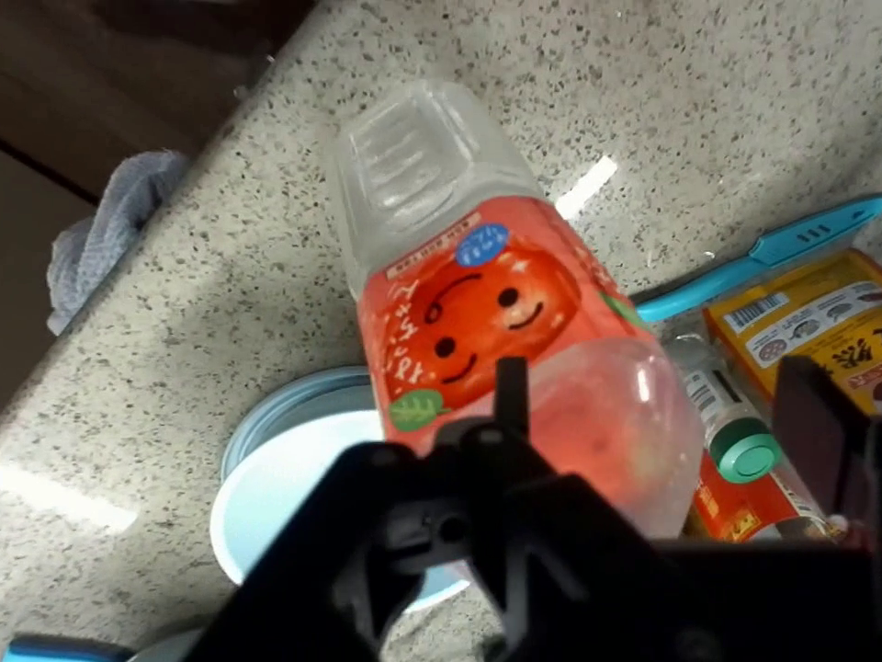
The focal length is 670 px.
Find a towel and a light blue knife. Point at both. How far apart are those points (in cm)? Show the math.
Towel: at (93, 242), depth ≈ 45.4 cm
Light blue knife: at (791, 242), depth ≈ 46.7 cm
Offset across the image ≈ 47.5 cm
Depth offset = 46.7 − 45.4 = 1.3 cm
Distance = √(offset across the image² + depth offset²) = √(47.5² + 1.3²) = 47.5 cm
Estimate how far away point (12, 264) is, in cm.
86.1
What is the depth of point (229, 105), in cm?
112.4
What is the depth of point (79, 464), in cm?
44.2
